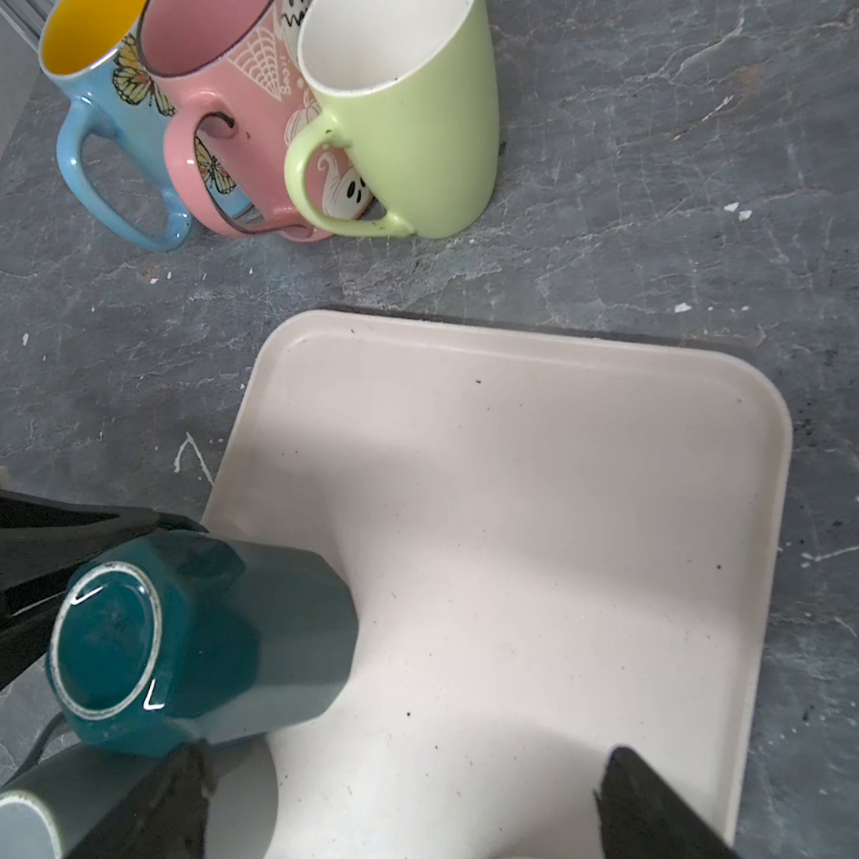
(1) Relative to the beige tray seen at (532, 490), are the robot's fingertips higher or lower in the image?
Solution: lower
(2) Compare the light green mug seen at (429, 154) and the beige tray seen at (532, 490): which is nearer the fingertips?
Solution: the beige tray
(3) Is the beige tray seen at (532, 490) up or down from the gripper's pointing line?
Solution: down
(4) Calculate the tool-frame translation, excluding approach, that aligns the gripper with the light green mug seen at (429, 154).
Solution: right: 1.6 cm; up: 10.0 cm
